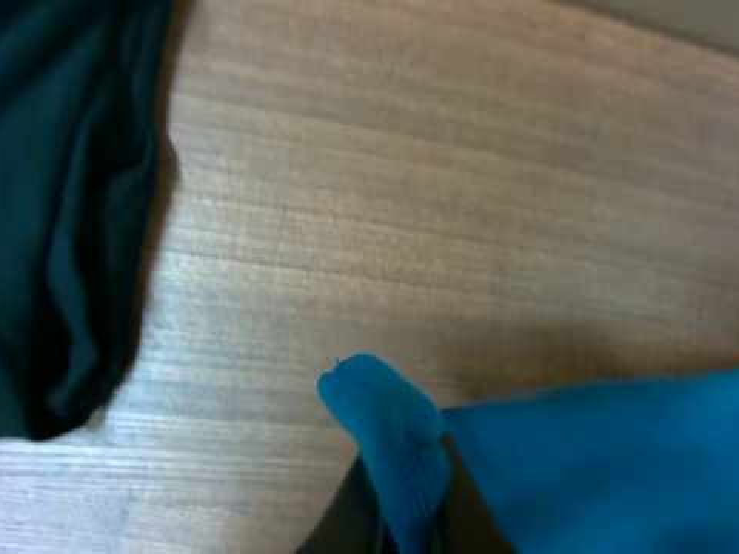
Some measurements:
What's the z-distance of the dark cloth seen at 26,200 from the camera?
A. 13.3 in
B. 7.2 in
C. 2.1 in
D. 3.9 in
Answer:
B. 7.2 in
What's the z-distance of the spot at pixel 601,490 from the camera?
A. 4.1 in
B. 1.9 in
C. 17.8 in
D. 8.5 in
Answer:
D. 8.5 in
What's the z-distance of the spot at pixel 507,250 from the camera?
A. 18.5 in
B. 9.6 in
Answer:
B. 9.6 in
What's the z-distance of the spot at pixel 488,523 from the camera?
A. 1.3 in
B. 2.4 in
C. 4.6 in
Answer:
B. 2.4 in
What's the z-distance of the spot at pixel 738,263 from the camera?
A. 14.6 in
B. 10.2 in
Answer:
B. 10.2 in
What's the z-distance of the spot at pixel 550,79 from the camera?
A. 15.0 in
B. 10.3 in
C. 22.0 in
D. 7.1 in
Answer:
B. 10.3 in
